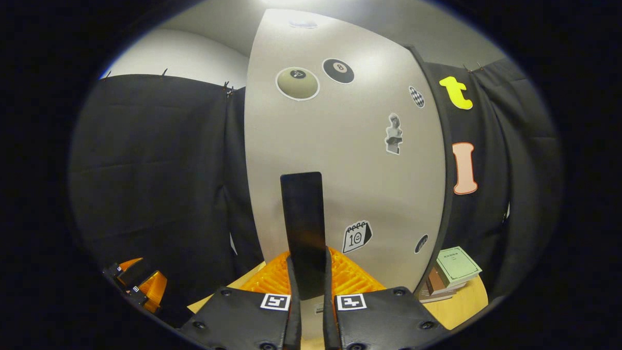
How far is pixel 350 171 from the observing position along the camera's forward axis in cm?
16.8

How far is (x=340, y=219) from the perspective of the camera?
16.3 cm

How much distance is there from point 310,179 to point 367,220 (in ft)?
0.330

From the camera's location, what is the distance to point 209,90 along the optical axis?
16.22 inches

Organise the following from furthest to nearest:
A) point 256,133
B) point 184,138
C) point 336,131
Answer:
point 184,138 → point 336,131 → point 256,133

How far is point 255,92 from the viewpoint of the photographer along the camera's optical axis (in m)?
0.129

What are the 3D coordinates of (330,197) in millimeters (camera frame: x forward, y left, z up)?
(159, -19, -25)

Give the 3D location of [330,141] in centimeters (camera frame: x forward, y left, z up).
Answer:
(16.1, -2.0, 3.8)

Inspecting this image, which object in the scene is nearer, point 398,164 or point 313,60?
point 313,60

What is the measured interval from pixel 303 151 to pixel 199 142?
443 mm

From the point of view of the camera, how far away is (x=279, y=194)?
0.139 m

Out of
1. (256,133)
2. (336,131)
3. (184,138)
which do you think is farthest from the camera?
(184,138)

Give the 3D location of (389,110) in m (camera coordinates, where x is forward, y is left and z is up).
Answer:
(0.187, -0.104, 0.098)

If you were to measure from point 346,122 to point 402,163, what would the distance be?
0.099m

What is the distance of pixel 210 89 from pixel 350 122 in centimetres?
52.6

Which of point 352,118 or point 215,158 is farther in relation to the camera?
point 215,158

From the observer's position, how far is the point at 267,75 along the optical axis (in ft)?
0.432

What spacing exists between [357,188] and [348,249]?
8.0 cm

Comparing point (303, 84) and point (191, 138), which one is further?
point (191, 138)

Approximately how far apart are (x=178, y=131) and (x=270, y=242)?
488 millimetres

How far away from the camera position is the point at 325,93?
159mm

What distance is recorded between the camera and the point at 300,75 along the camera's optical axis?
146 mm

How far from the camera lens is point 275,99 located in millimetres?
137
